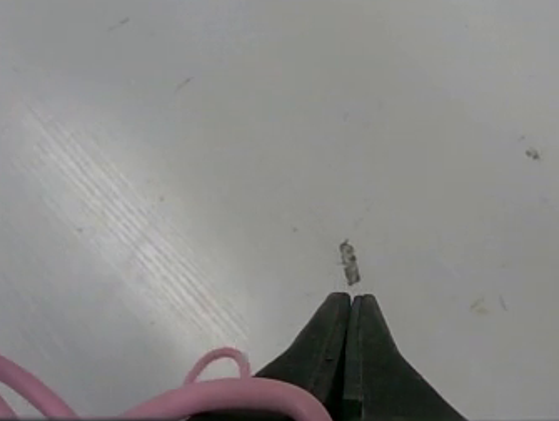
What's the distance to the spot at pixel (329, 308) from the camera position? Report lengths in cm. Round it. It's 13 centimeters away.
What's the range from the camera to the spot at pixel (459, 17)? Report lengths in cm. Round it. Close to 51 centimeters.
Need depth of the spot at pixel (239, 355) from the camera. Report lengths in cm. Round it. Roughly 43 centimeters.
